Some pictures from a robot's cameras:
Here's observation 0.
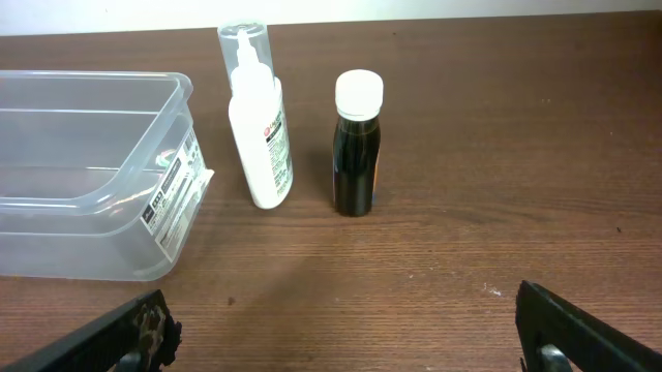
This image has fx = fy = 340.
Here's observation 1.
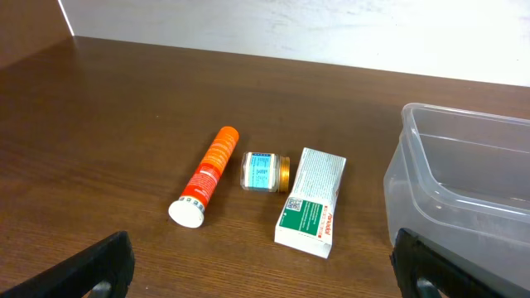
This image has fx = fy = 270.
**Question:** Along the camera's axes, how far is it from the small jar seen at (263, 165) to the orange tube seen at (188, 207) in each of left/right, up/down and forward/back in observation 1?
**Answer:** 7.1 centimeters left; 3.7 centimeters down; 3.1 centimeters back

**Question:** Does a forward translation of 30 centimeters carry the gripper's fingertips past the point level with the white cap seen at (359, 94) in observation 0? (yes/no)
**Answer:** Yes

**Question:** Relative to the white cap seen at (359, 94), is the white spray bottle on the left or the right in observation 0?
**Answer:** Left

